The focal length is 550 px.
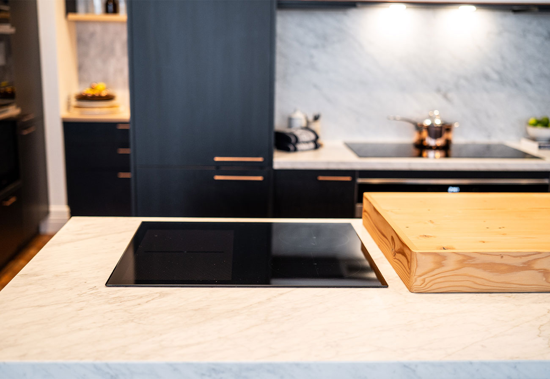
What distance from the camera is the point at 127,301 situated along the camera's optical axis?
1161 mm

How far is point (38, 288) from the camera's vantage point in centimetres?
121

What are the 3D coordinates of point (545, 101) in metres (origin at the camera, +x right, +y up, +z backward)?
(1.73, 0.56, -3.52)

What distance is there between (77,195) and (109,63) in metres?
1.04

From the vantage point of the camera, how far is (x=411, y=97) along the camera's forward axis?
11.4 feet

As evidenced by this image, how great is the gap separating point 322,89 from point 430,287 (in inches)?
93.5

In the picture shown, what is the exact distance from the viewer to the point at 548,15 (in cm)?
337

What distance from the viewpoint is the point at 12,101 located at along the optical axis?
332 cm

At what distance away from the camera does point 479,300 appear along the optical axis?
1.20 metres

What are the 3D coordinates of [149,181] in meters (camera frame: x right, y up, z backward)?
(-0.66, 0.04, -2.93)

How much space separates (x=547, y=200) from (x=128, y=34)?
2084 mm

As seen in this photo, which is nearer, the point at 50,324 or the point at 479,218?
the point at 50,324

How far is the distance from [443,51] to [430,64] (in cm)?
11

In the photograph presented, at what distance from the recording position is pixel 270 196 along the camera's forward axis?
116 inches

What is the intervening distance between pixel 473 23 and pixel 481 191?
44.0 inches

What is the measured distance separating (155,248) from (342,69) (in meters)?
2.29

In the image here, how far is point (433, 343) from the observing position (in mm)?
1010

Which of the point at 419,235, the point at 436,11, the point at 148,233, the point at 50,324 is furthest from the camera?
the point at 436,11

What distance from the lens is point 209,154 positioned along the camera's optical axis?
2.90m

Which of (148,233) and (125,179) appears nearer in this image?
(148,233)

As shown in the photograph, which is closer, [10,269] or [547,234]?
[547,234]

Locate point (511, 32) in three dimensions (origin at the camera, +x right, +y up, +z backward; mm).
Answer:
(1460, 967, -3396)

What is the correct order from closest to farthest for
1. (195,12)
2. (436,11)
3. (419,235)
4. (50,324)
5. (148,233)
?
1. (50,324)
2. (419,235)
3. (148,233)
4. (195,12)
5. (436,11)
